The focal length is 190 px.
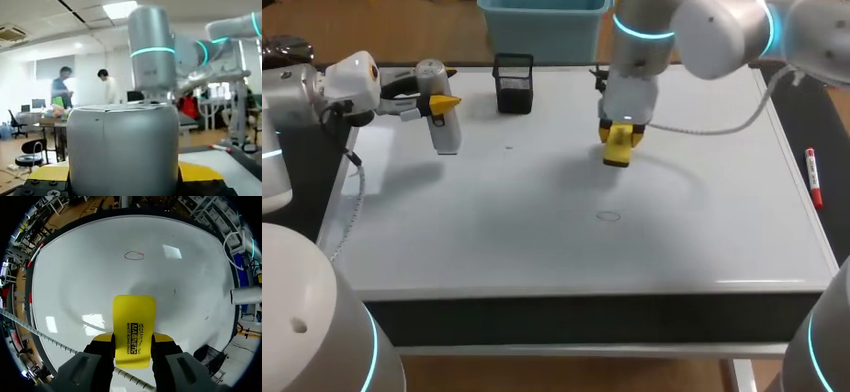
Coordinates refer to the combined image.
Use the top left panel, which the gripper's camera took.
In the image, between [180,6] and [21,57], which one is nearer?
[180,6]

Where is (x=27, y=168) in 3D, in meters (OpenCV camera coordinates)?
(-1.574, 1.118, 2.459)

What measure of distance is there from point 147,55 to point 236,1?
361.0 cm

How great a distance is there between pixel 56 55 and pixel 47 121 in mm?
3607

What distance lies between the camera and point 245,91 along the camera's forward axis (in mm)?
2054

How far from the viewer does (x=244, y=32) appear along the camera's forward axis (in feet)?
2.078

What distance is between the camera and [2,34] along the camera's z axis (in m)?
3.405

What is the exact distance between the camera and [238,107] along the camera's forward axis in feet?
6.902

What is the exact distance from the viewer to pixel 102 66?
200.02 inches

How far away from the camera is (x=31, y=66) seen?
5332 mm

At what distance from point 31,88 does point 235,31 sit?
5779mm

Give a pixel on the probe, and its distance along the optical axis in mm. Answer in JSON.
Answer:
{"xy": [124, 191], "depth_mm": 71}

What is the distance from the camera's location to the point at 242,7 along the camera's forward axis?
3089 mm

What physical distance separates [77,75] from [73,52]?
2.264 ft

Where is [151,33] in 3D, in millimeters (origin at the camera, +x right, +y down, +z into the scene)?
(43, -133, 376)

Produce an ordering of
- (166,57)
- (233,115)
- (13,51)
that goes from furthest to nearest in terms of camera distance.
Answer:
1. (13,51)
2. (233,115)
3. (166,57)

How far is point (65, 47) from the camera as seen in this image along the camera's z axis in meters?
4.746

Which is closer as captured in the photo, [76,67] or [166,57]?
[166,57]
